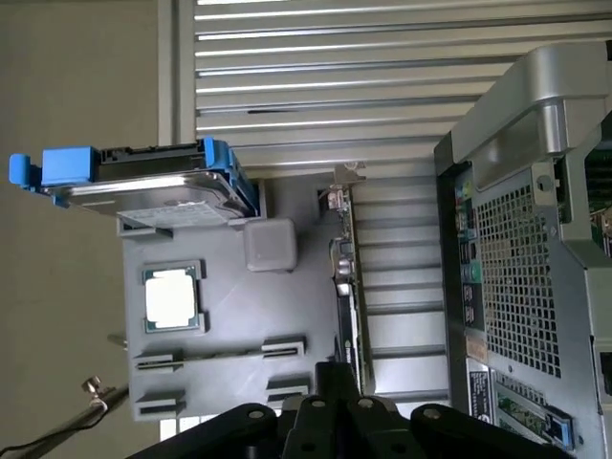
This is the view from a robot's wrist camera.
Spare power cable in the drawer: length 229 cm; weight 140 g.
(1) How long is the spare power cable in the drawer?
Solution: The spare power cable in the drawer is 229 cm long.
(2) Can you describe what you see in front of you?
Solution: I see a gray tray holding a square chip, an upright circuit board and a drive in a blue caddy, on a ridged metal surface beside a computer case with a perforated panel.
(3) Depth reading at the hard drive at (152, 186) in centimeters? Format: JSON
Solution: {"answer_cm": 21.0}
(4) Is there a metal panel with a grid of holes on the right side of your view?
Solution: Yes, there is.
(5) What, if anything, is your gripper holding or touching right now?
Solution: My gripper doesn't appear to be holding anything, though its tip is close to the upright circuit board.
